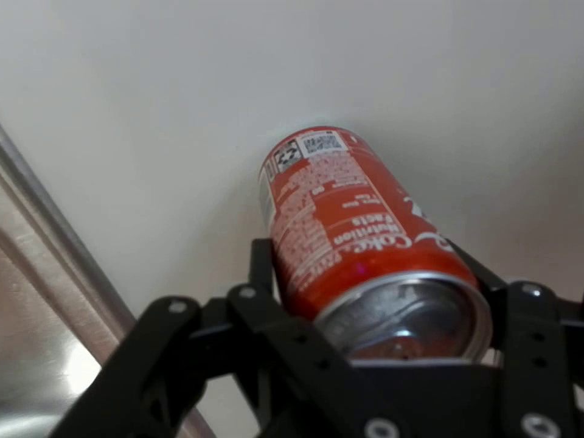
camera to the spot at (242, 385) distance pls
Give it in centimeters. 12.3
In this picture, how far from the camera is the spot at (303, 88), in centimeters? 19.4
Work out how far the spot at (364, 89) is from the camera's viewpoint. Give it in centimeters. 20.0
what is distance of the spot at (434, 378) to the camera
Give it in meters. 0.095
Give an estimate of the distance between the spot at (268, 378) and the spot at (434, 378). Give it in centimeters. 3.6
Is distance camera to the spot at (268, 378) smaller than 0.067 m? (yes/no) no
